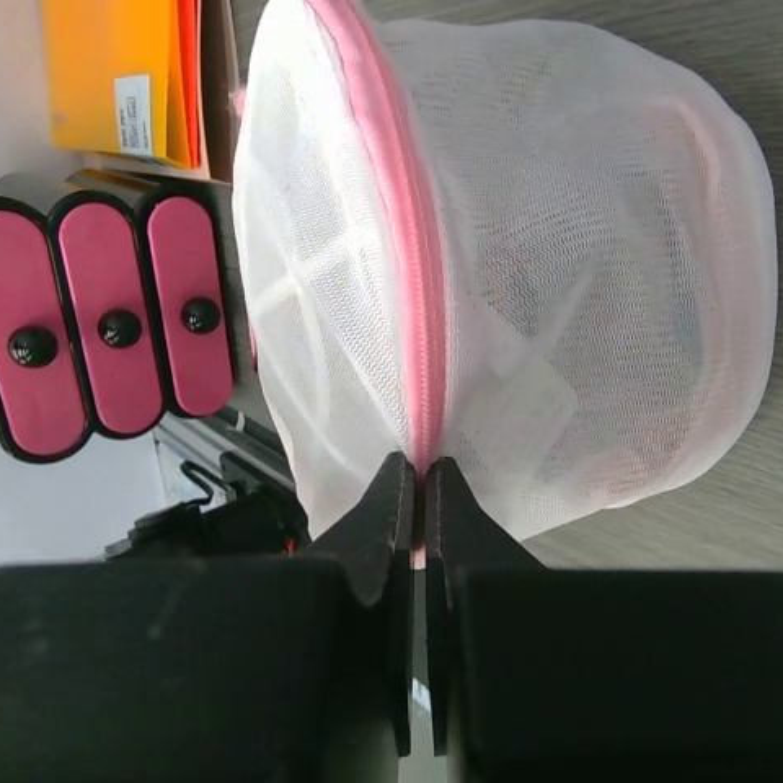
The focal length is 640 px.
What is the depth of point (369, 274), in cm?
13.7
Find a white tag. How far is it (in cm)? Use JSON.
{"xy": [131, 88], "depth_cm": 45.0}
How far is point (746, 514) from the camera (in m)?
0.252
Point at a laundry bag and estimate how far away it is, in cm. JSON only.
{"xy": [504, 227], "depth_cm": 14.6}
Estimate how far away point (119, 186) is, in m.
0.512
